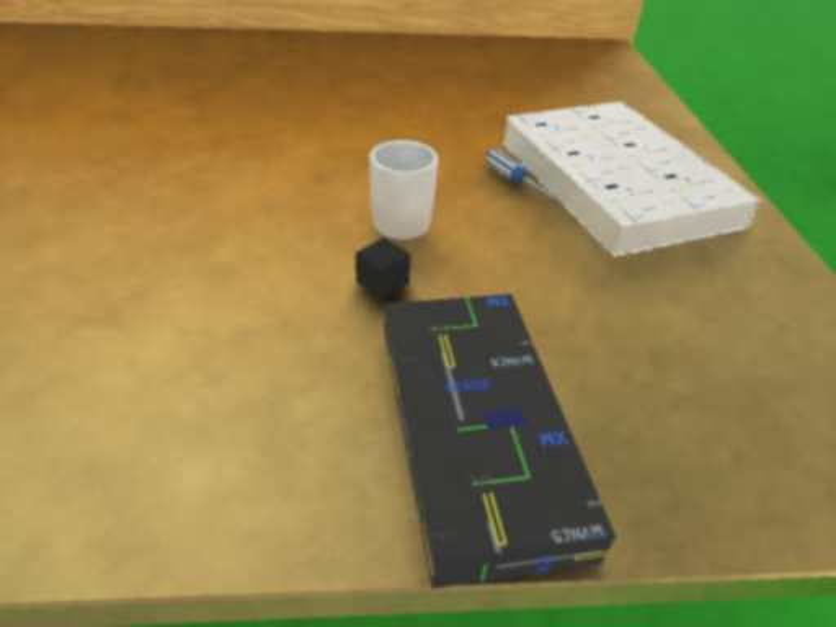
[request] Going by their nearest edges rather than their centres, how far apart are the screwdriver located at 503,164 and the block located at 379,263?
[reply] approx. 192 millimetres
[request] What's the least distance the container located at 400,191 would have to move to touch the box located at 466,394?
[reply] approx. 121 millimetres
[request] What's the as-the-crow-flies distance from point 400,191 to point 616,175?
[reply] approx. 226 millimetres
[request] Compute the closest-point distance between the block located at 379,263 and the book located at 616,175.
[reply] approx. 191 millimetres
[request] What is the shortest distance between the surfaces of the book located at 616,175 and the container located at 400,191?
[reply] approx. 138 millimetres
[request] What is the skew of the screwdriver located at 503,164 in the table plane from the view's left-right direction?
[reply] approx. 56 deg
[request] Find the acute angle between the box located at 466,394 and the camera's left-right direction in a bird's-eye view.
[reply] approx. 80 deg
